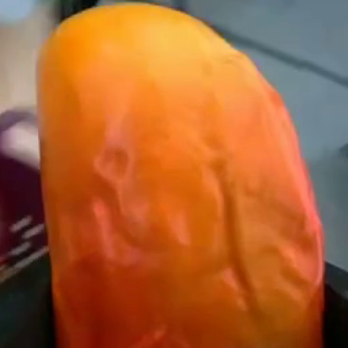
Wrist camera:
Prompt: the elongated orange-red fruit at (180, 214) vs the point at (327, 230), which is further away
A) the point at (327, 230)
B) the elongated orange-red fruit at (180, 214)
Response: A

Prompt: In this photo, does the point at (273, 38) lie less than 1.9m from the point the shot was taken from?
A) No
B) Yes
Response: A

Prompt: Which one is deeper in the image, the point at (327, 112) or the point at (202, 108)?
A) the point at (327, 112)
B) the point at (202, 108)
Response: A

